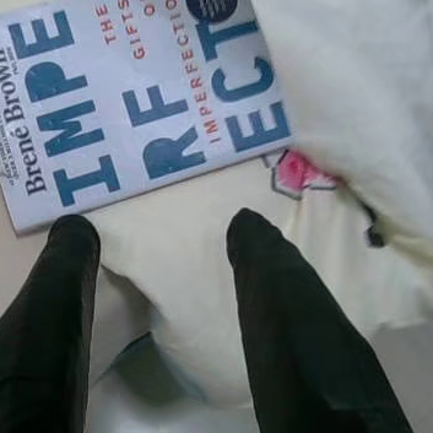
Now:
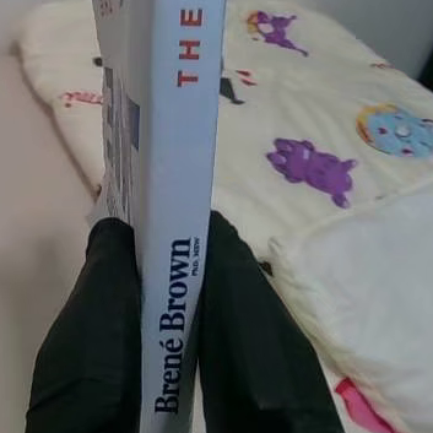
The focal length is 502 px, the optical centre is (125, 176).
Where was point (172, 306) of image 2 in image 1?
moved
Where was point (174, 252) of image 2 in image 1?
moved
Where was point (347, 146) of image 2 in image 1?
out of view
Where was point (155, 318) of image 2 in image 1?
moved
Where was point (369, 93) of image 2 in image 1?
out of view
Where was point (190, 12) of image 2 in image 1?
moved
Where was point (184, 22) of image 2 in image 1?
moved
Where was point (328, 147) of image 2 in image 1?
out of view
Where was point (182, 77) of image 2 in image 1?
moved
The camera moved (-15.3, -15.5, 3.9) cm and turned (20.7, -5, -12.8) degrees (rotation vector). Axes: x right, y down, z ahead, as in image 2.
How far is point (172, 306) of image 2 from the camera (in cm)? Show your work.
Match in image 1: it moved, so can't triangulate
Depth ≈ 7.6 cm
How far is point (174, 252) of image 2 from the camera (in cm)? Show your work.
Match in image 1: it moved, so can't triangulate
Depth ≈ 7.4 cm
